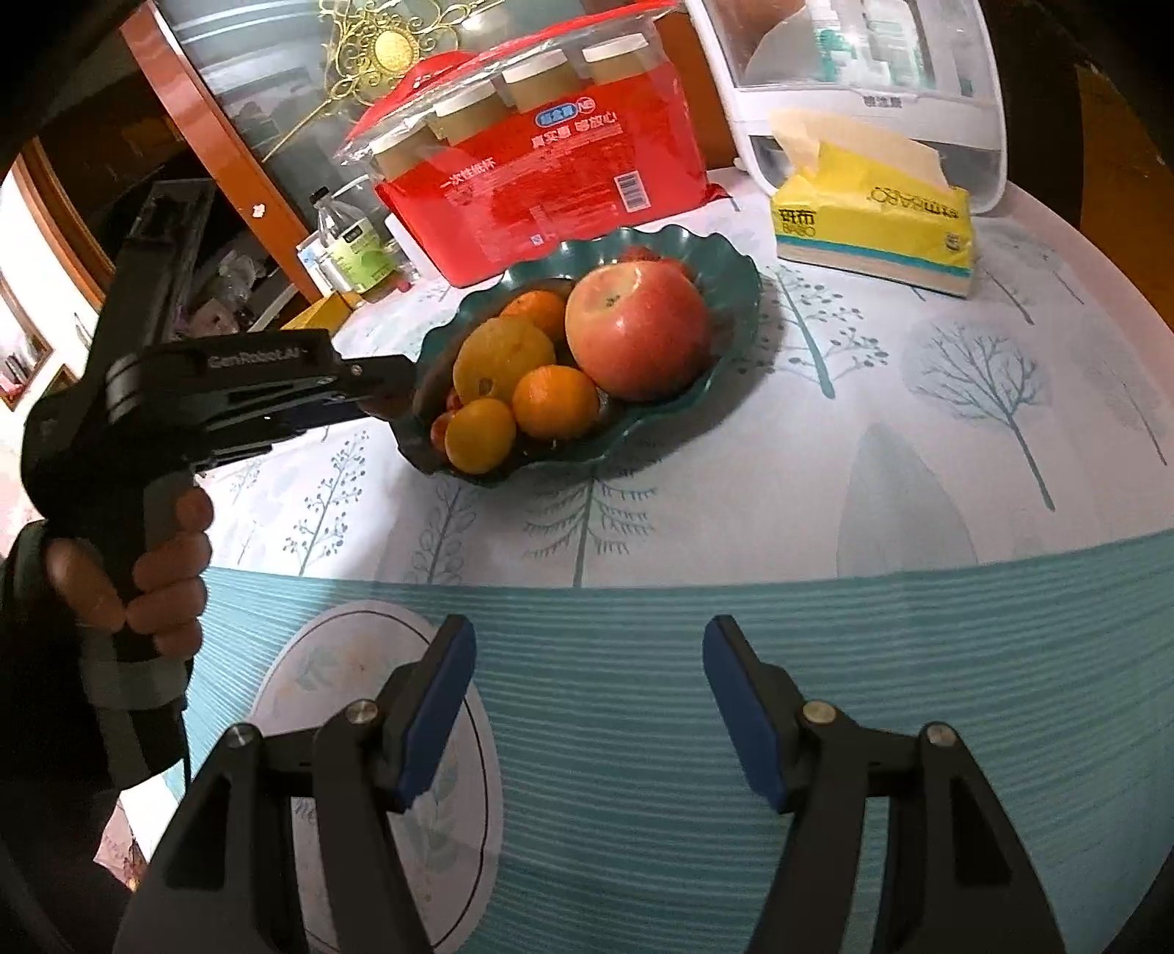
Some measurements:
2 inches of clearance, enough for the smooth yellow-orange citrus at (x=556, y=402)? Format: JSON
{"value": true}
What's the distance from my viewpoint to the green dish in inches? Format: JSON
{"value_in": 9.2}
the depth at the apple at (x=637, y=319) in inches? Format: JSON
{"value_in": 6.8}
